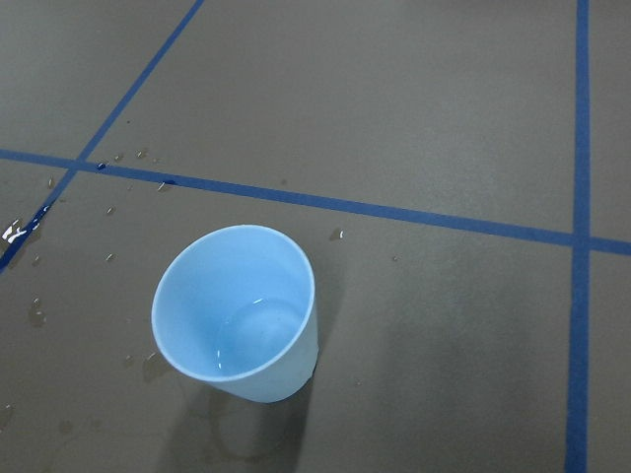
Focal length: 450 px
Quick one: depth of the spot at column 428, row 366 in cm? 26.0
I'd like the distance from the camera to the spot at column 275, row 113. (in cm) 39.5
What's the camera's distance to the spot at column 175, row 319 in cm? 22.6
Which is farther away in this picture, the spot at column 555, row 373 or the spot at column 529, row 147? spot at column 529, row 147
What's the z-distance of the spot at column 502, row 418 from the camera in cm? 24.0
